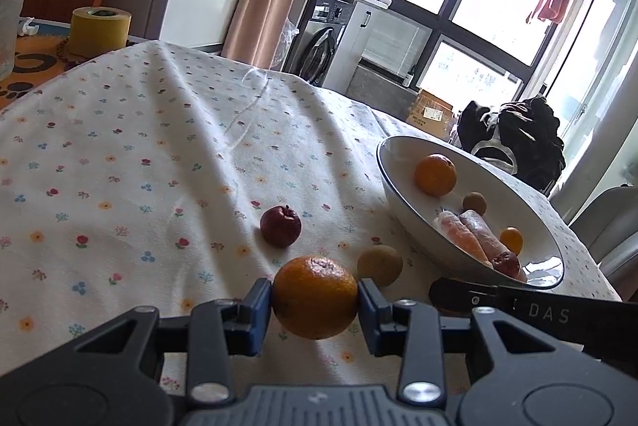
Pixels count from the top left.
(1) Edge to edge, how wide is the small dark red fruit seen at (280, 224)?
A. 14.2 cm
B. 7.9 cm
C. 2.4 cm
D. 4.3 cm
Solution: C
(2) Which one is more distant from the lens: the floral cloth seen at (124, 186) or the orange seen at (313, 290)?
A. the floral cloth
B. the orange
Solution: A
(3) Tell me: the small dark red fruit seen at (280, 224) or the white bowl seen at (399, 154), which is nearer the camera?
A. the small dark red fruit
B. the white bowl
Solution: A
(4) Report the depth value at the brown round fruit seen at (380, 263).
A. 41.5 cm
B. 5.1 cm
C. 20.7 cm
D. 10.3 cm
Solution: C
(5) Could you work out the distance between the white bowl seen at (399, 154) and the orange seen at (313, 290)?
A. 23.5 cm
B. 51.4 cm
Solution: A
